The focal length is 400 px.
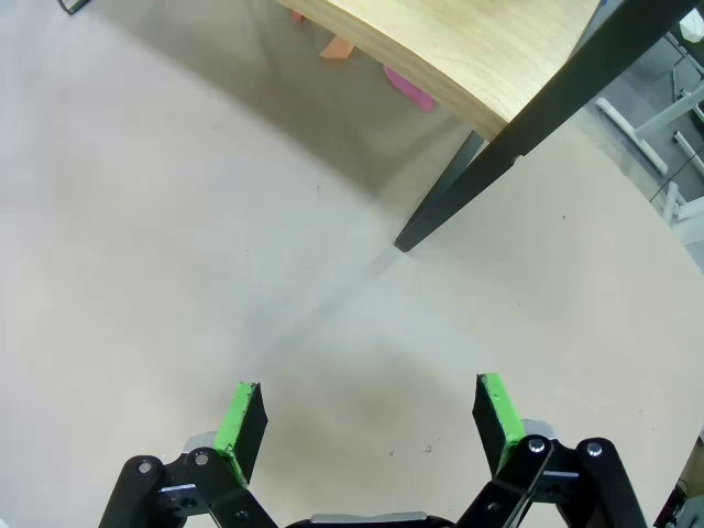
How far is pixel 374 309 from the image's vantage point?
0.852ft

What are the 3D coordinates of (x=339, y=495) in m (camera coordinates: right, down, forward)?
(-0.009, 0.150, 0.238)

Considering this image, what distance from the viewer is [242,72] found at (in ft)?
0.905

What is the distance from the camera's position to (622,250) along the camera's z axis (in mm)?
295

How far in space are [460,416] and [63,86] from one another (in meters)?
0.423

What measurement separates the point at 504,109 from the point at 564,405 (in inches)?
9.81

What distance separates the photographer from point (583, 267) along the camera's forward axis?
0.937 feet

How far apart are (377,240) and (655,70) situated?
7.531 feet

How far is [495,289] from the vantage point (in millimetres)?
272

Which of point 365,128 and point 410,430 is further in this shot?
point 365,128

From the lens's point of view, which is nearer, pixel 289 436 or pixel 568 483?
pixel 568 483

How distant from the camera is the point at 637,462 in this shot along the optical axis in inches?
10.54

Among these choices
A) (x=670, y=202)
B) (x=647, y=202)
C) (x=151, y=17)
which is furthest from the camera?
(x=670, y=202)

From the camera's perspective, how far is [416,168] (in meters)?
0.280

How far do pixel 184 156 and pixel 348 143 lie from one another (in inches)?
4.71

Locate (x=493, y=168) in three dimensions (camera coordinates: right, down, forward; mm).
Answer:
(50, -37, 132)

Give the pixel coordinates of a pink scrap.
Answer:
[409, 90]

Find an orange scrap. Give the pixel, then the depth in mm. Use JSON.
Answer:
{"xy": [338, 48], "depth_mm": 289}

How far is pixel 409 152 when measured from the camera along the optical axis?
0.281 m
